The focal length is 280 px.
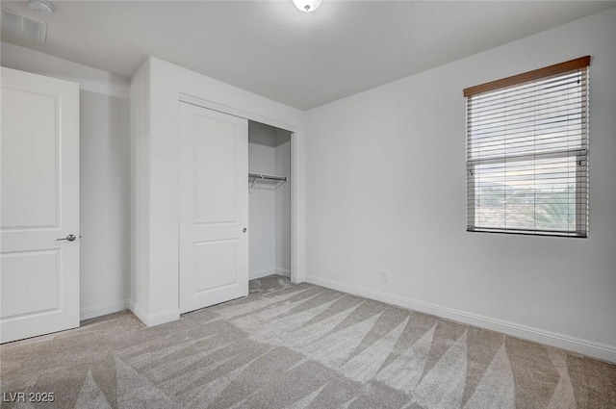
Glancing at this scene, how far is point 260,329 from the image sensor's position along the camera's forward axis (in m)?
2.69

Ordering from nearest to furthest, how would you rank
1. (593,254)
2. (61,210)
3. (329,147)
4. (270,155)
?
(593,254), (61,210), (329,147), (270,155)

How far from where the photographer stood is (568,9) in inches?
84.8

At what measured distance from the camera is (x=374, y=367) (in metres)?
2.07

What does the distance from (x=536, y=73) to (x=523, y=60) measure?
190 millimetres

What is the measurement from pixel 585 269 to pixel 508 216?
2.16 ft

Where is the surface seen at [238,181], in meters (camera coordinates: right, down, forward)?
(-0.89, -0.30, 3.62)

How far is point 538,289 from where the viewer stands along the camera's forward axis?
2449 mm

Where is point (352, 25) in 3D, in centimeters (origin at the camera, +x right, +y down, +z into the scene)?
(37, -148, 235)

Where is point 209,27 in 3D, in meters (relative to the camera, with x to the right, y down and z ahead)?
(-0.83, -1.49, 2.37)

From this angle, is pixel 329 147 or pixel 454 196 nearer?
pixel 454 196

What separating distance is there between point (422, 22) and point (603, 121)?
62.9 inches

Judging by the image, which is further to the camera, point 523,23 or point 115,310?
point 115,310

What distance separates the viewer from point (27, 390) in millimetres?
1790

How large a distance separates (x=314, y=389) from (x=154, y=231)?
6.80 ft

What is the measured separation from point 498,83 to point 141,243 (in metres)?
3.88

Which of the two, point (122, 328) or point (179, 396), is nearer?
point (179, 396)

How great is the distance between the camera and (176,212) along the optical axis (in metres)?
2.98

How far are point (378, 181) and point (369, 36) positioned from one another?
5.34 ft

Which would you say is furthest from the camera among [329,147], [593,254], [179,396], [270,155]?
[270,155]

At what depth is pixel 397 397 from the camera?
1737 mm

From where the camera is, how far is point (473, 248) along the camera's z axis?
279 cm

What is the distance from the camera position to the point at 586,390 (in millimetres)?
1819
